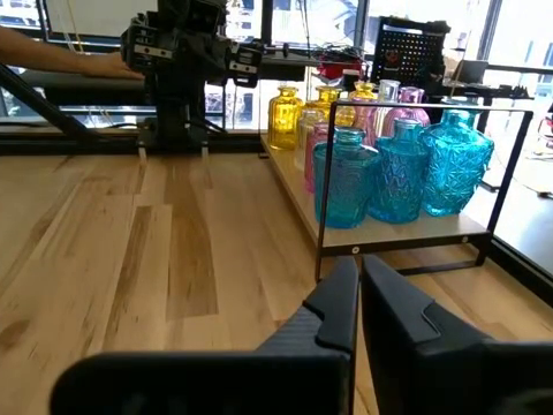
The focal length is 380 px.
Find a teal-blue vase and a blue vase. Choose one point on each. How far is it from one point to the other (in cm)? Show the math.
Teal-blue vase: pixel (460, 149), depth ≈ 39.3 cm
Blue vase: pixel (401, 178), depth ≈ 39.6 cm
Offset across the image ≈ 6.8 cm
Depth offset = 39.6 - 39.3 = 0.3 cm
Straight-line distance = √(offset across the image² + depth offset²) = √(6.8² + 0.3²) = 6.8 cm
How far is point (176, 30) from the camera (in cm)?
51.0
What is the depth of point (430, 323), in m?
0.066
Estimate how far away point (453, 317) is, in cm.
6.8
